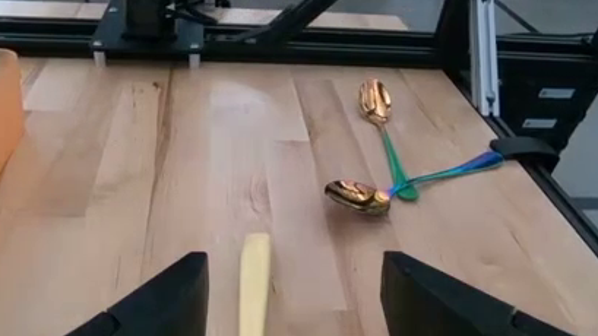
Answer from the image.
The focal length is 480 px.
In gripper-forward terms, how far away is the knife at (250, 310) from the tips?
15.0 cm
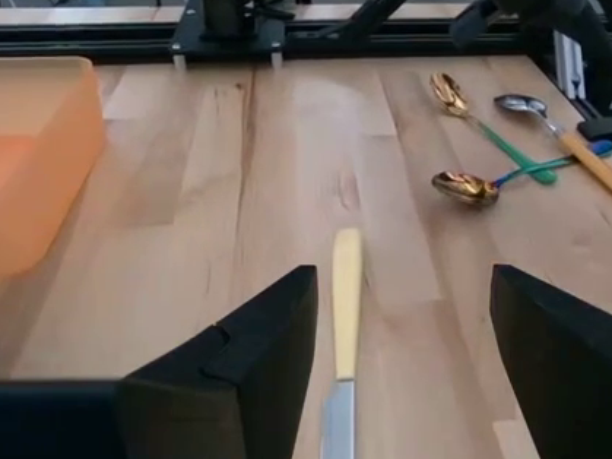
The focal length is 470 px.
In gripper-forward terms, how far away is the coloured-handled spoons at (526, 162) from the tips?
29.8 cm
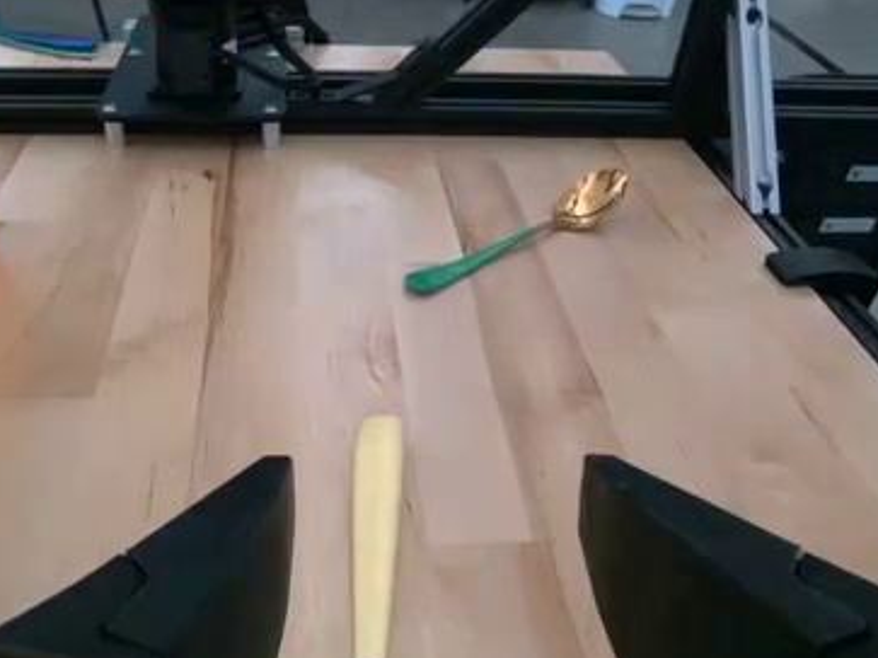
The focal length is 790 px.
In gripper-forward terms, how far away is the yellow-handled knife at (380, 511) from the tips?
16.5 cm
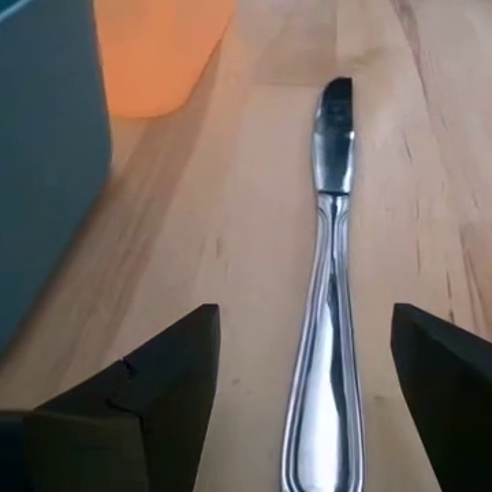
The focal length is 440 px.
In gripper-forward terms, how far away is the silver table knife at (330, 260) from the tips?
4.3 cm
